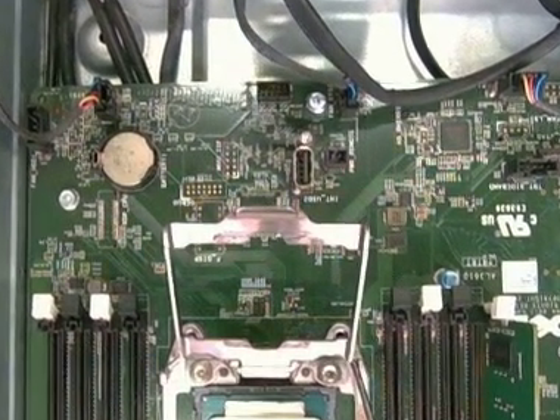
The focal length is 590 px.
closest between the surface at 198,386 and the surface at 411,68	surface at 198,386
the cpu cover at 266,238 camera depth (inches)	8.6
the surface at 28,68 distance from lens (inches)	8.8
